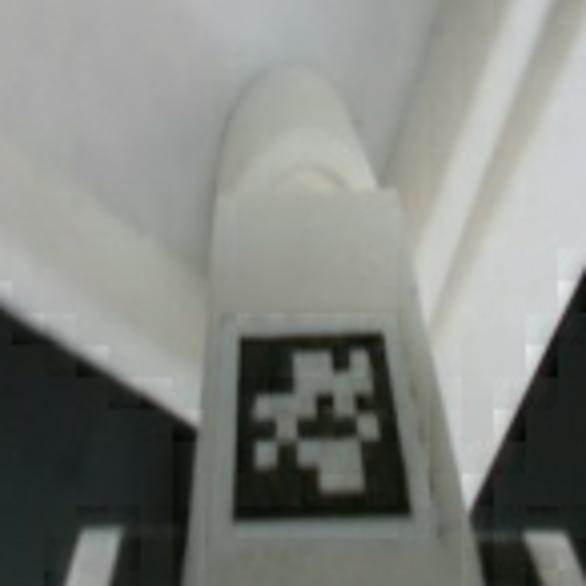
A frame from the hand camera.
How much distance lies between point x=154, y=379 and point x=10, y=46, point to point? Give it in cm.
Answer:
5.1 centimetres
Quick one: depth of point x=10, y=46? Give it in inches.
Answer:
5.1 inches
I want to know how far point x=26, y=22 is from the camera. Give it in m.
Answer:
0.129 metres
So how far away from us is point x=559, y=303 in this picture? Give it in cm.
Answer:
12.9 centimetres
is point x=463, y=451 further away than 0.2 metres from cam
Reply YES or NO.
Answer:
NO
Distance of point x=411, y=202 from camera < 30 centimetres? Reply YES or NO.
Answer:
YES
